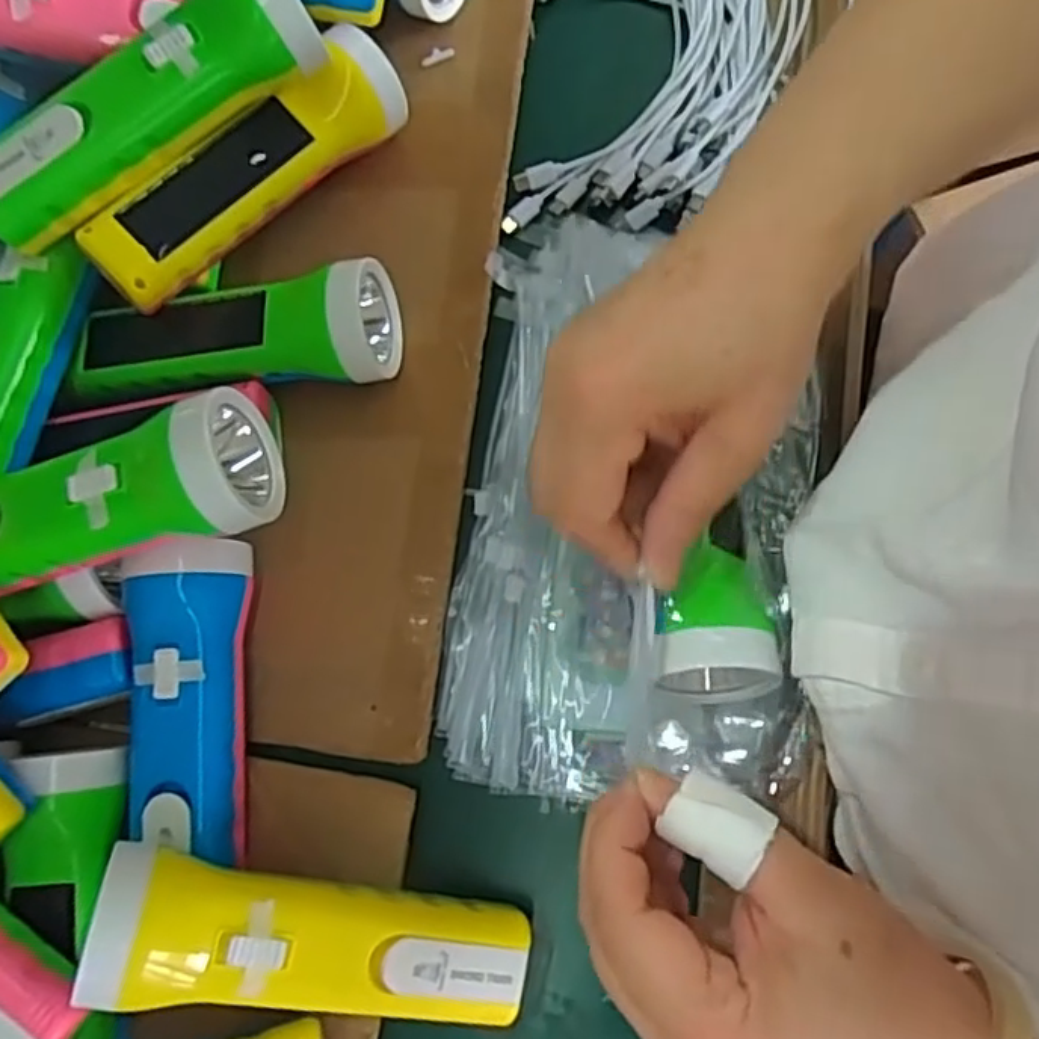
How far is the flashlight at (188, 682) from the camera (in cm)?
36.1
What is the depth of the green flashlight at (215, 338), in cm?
39.9
